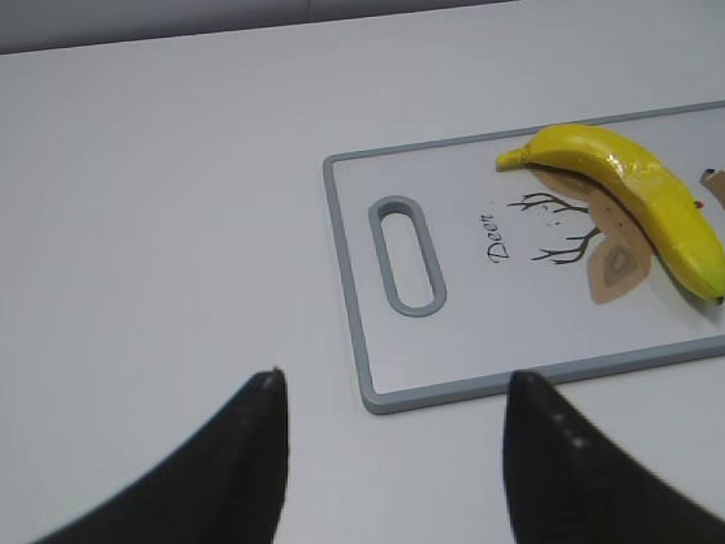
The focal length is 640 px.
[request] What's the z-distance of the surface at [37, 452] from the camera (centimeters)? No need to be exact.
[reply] The surface at [37, 452] sits about 38 cm away.
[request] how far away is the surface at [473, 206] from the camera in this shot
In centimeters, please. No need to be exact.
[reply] The surface at [473, 206] sits about 47 cm away.
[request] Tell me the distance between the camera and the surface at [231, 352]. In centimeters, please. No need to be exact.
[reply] Maybe 41 cm.
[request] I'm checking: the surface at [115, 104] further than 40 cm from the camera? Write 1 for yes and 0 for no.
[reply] 1
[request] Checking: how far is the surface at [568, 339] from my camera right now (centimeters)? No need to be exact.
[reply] I'd estimate 39 cm.
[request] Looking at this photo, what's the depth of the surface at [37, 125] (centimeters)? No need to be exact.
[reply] It's about 58 cm away.
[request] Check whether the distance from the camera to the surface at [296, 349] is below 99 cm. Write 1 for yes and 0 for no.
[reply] 1
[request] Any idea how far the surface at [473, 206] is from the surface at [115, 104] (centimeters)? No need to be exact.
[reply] ~35 cm
